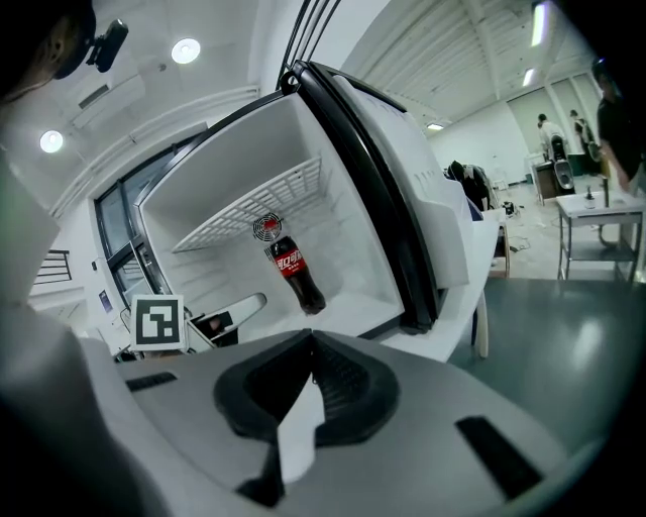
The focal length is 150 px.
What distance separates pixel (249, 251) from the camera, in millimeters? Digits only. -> 428
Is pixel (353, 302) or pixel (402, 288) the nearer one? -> pixel (402, 288)
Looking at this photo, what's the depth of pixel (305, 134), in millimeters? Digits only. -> 236
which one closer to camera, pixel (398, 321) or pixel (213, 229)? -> pixel (398, 321)
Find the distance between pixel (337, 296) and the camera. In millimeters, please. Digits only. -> 405
